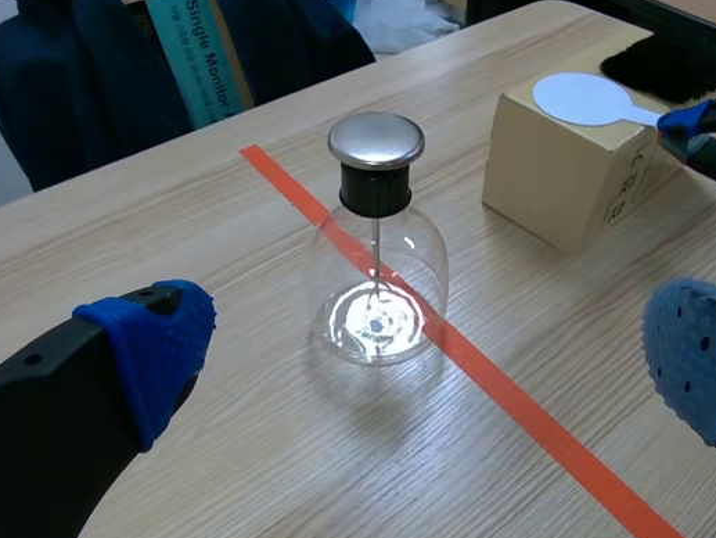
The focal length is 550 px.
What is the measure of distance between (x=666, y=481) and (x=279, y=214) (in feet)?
1.112

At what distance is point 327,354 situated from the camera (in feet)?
1.209

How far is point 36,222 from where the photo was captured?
478 millimetres

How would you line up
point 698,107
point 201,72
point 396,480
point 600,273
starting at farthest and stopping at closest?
point 201,72 > point 600,273 > point 698,107 > point 396,480

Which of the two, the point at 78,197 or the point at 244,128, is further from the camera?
the point at 244,128

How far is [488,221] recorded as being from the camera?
0.447 metres

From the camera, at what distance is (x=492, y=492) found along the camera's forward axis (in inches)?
11.74

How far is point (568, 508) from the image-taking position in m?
0.289

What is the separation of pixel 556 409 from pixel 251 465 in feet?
0.616

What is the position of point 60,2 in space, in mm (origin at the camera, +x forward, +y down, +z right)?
(563, -267, -298)

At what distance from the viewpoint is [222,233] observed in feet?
1.486

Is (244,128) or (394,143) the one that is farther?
(244,128)

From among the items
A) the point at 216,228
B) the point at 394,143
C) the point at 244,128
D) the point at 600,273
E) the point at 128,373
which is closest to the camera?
the point at 128,373

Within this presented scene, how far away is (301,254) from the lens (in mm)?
432

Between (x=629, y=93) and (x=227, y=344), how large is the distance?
33.9 centimetres

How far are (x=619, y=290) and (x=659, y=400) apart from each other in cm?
9.0

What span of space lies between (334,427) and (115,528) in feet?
0.430

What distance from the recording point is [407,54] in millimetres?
642

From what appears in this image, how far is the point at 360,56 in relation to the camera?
0.748 metres

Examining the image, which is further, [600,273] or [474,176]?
[474,176]

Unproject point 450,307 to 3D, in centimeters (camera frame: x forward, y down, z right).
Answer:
(39.0, 2.8, 6.7)

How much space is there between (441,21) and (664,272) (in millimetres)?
1805

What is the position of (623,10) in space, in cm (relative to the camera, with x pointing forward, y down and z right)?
(78.2, -38.0, 39.0)
